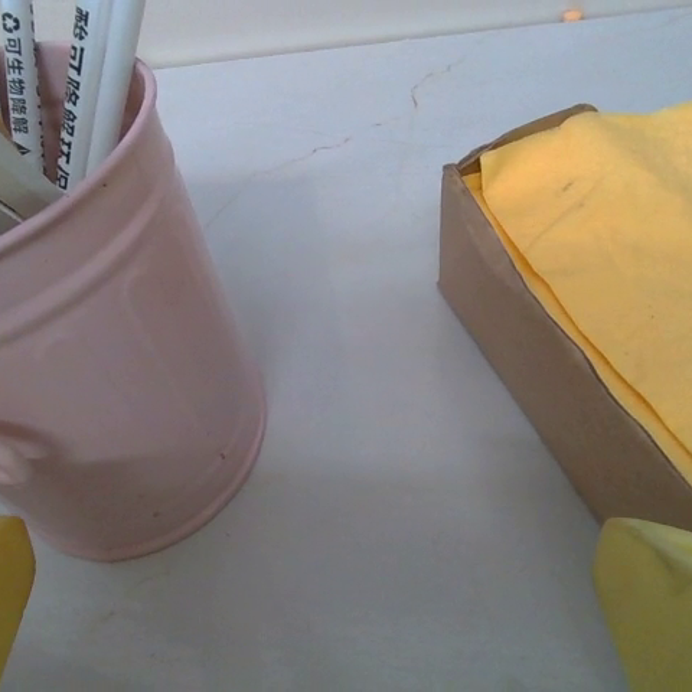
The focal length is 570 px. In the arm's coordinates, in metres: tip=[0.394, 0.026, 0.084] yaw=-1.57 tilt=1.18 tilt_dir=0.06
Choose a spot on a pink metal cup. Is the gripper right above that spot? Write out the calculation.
Pink metal cup: pixel (92, 391)
Going straight down, the gripper lands at: (350, 649)
Gap right in the picture ≈ -0.048 m
Gap up in the picture ≈ 0.036 m
Picture right, in the arm's axes = (cos(yaw), sin(yaw)) = (cos(-1.57), sin(-1.57)) = (0.001, -1.000)
Picture up, in the arm's axes = (-sin(yaw), cos(yaw)) = (1.000, 0.001)
Move = gap right * picture right + gap up * picture up = -0.048 * (0.001, -1.000) + 0.036 * (1.000, 0.001) = (0.036, 0.048) m
Target = tip + move = (0.394, 0.026) + (0.036, 0.048) = (0.430, 0.074) m
Distance to move = sqrt(0.036^2 + 0.048^2) = 0.060 m
Lined up (within 0.02 m)? 0.060 >= 0.02, so no
